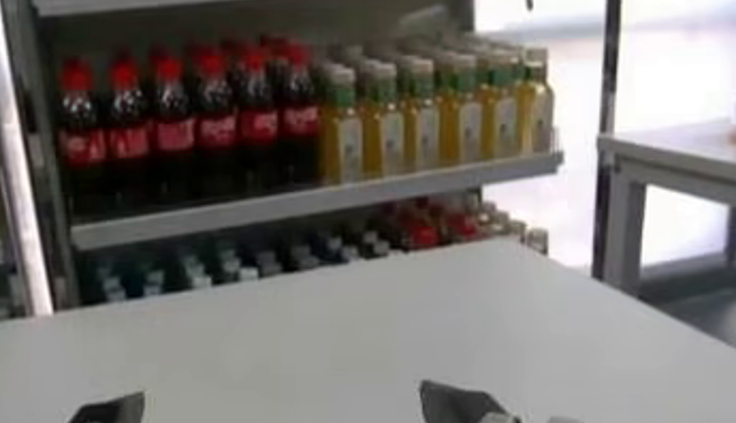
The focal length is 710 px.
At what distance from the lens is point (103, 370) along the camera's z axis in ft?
1.590

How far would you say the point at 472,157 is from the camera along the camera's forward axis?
1311 mm

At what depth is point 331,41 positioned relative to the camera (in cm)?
152.8

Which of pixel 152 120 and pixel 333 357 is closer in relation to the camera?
pixel 333 357

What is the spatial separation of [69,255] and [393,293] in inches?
25.21

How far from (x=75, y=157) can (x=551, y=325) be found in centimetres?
79.1

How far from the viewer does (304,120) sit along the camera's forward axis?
1178 millimetres

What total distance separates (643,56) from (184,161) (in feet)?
4.974

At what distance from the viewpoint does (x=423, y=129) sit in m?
1.261

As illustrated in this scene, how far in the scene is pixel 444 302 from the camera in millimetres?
586

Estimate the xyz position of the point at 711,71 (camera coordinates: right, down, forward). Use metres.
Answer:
(0.996, -0.406, 2.258)

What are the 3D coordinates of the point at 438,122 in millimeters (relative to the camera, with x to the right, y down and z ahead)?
(118, -153, 1274)

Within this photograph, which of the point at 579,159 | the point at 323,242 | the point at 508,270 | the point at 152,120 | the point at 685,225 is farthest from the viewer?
the point at 685,225

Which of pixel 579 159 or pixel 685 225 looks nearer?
pixel 579 159

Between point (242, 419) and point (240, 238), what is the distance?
38.78 inches

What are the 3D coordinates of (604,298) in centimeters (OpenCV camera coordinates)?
(18.5, 6.9, 58.7)

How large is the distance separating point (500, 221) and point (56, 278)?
86.7 cm

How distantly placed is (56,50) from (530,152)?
902 millimetres

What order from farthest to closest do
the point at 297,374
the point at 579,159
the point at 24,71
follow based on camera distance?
the point at 579,159
the point at 24,71
the point at 297,374

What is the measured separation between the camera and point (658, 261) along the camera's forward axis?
2.423 meters

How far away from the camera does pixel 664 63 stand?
7.171ft

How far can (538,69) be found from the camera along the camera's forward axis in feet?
4.353

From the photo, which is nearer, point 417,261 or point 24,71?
point 417,261
